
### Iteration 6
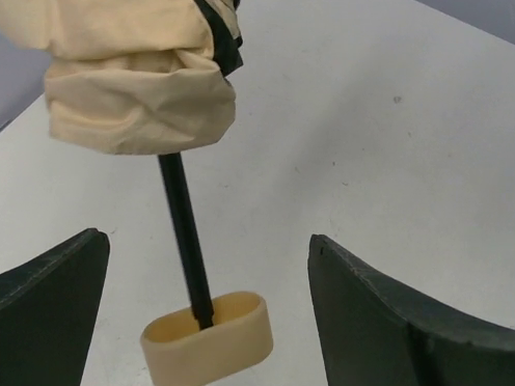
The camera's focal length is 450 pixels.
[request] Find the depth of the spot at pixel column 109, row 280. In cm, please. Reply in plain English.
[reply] The camera is 47.0cm from the spot at pixel column 109, row 280.
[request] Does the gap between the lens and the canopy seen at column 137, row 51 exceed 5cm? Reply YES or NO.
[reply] YES
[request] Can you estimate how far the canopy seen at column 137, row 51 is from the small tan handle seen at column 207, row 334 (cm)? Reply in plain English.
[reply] Roughly 10.5cm in a straight line.

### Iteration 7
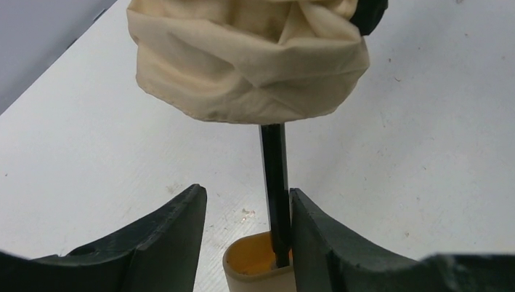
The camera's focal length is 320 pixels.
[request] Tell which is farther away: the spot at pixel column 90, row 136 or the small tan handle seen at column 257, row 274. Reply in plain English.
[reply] It would be the spot at pixel column 90, row 136.
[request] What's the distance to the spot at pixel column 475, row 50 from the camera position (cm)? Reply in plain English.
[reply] Approximately 41.1cm.
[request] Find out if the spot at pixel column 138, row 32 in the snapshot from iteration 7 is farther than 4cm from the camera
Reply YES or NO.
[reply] YES
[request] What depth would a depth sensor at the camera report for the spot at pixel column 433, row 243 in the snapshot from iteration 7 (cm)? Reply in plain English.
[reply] 35.6cm or so.
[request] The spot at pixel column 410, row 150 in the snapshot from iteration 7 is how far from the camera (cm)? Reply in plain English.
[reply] That's 38.4cm.
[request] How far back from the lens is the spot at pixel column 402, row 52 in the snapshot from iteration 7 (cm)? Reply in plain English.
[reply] Close to 41.7cm.
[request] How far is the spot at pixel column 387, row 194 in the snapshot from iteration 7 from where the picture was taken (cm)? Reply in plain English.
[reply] The spot at pixel column 387, row 194 in the snapshot from iteration 7 sits about 37.3cm away.
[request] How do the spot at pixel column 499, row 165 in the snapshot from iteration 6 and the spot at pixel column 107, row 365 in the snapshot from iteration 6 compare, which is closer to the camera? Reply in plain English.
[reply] Looks like the spot at pixel column 107, row 365 in the snapshot from iteration 6.
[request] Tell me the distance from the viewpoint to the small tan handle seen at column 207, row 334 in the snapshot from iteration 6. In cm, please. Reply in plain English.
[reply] Roughly 16.9cm from the viewpoint.
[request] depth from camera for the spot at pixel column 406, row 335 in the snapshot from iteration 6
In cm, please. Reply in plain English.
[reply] 7.1cm.
